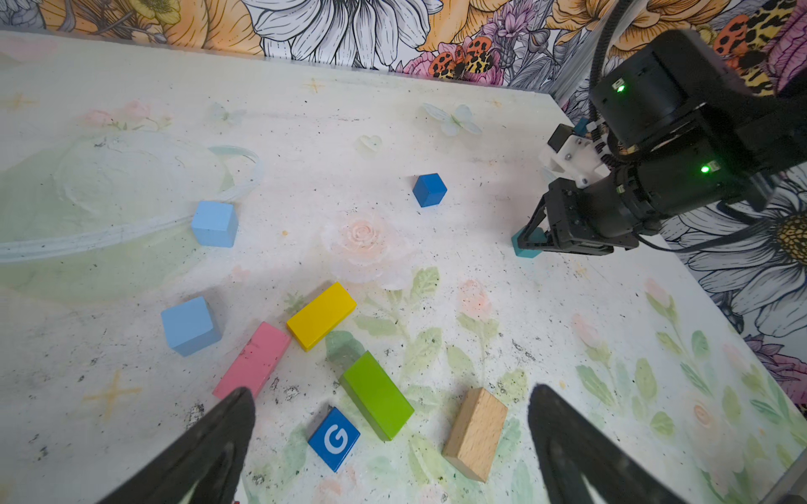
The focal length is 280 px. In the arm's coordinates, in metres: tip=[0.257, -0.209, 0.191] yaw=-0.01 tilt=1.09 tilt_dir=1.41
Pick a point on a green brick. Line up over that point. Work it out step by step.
Green brick: pixel (376, 395)
Where the gripper would land: (332, 433)
Error right in the image ≈ 0.031 m
Error up in the image ≈ 0.024 m
Image right, in the arm's axes = (cos(yaw), sin(yaw)) = (cos(-0.01), sin(-0.01)) = (1.000, -0.010)
Image up, in the arm's axes = (-sin(yaw), cos(yaw)) = (0.010, 1.000)
Move = error right · image right + error up · image up = 0.031 · (1.000, -0.010) + 0.024 · (0.010, 1.000) = (0.031, 0.024) m
Target = tip + move = (0.257, -0.209) + (0.031, 0.024) = (0.288, -0.185) m
Distance to move = √(0.031² + 0.024²) = 0.039 m
Already lined up (within 0.02 m)? 0.039 ≥ 0.02, so no
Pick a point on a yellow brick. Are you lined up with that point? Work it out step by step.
Yellow brick: pixel (320, 315)
Where the gripper would land: (332, 433)
Error right in the image ≈ -0.022 m
Error up in the image ≈ 0.088 m
Image right, in the arm's axes = (cos(yaw), sin(yaw)) = (cos(-0.01), sin(-0.01)) = (1.000, -0.010)
Image up, in the arm's axes = (-sin(yaw), cos(yaw)) = (0.010, 1.000)
Move = error right · image right + error up · image up = -0.022 · (1.000, -0.010) + 0.088 · (0.010, 1.000) = (-0.021, 0.088) m
Target = tip + move = (0.257, -0.209) + (-0.021, 0.088) = (0.236, -0.121) m
Distance to move = √((-0.021)² + 0.088²) = 0.090 m
Lined up (within 0.02 m)? 0.090 ≥ 0.02, so no
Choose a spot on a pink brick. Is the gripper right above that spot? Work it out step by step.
Pink brick: pixel (253, 360)
Where the gripper would land: (332, 433)
Error right in the image ≈ -0.070 m
Error up in the image ≈ 0.046 m
Image right, in the arm's axes = (cos(yaw), sin(yaw)) = (cos(-0.01), sin(-0.01)) = (1.000, -0.010)
Image up, in the arm's axes = (-sin(yaw), cos(yaw)) = (0.010, 1.000)
Move = error right · image right + error up · image up = -0.070 · (1.000, -0.010) + 0.046 · (0.010, 1.000) = (-0.070, 0.047) m
Target = tip + move = (0.257, -0.209) + (-0.070, 0.047) = (0.187, -0.162) m
Distance to move = √((-0.070)² + 0.047²) = 0.084 m
Lined up (within 0.02 m)? 0.084 ≥ 0.02, so no
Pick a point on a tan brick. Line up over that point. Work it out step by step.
Tan brick: pixel (476, 431)
Where the gripper would land: (332, 433)
Error right in the image ≈ 0.119 m
Error up in the image ≈ 0.000 m
Image right, in the arm's axes = (cos(yaw), sin(yaw)) = (cos(-0.01), sin(-0.01)) = (1.000, -0.010)
Image up, in the arm's axes = (-sin(yaw), cos(yaw)) = (0.010, 1.000)
Move = error right · image right + error up · image up = 0.119 · (1.000, -0.010) + 0.000 · (0.010, 1.000) = (0.119, -0.001) m
Target = tip + move = (0.257, -0.209) + (0.119, -0.001) = (0.376, -0.210) m
Distance to move = √(0.119² + (-0.001)²) = 0.119 m
Already lined up (within 0.02 m)? 0.119 ≥ 0.02, so no
